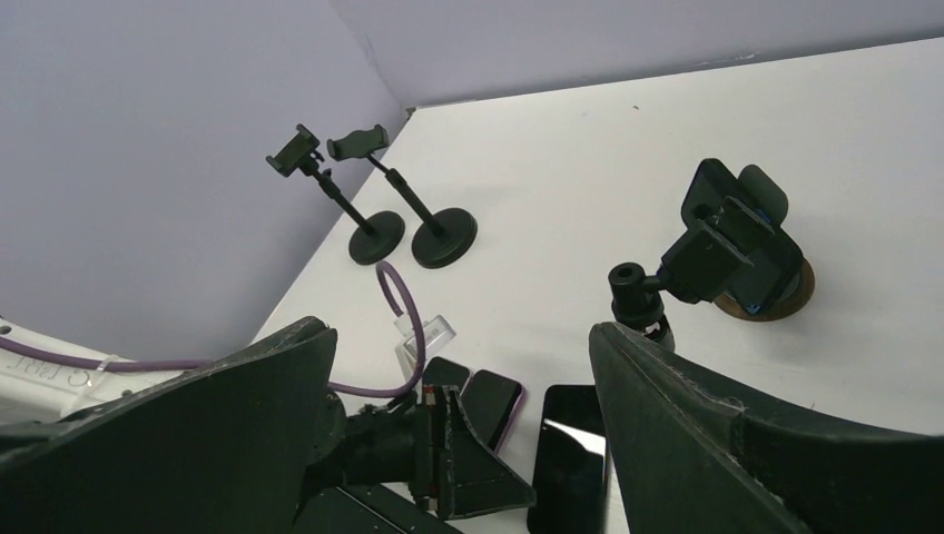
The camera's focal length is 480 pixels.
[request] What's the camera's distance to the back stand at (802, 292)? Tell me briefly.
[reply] About 44.9 cm.
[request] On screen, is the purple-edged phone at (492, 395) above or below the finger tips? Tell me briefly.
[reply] The purple-edged phone at (492, 395) appears below the finger tips in the image.
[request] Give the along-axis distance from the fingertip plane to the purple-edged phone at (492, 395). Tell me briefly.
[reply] 15.3 cm along the approach axis.
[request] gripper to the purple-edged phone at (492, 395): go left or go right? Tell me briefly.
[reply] Right for the purple-edged phone at (492, 395).
